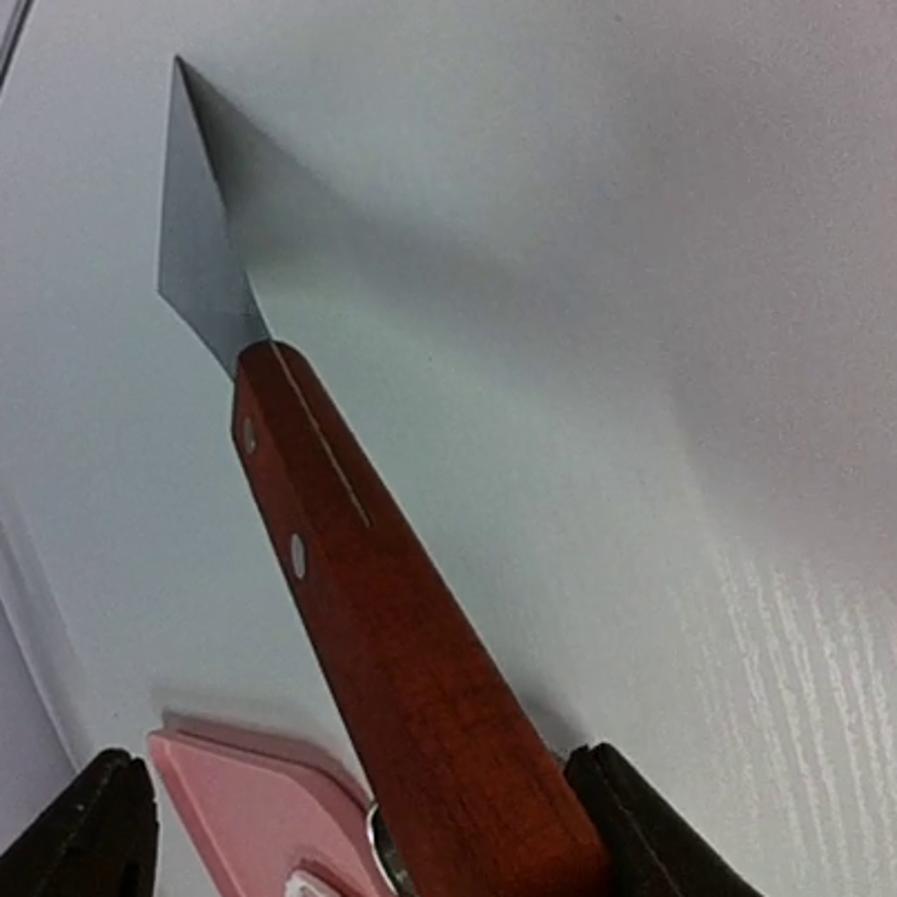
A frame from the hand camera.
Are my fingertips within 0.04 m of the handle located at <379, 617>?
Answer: yes
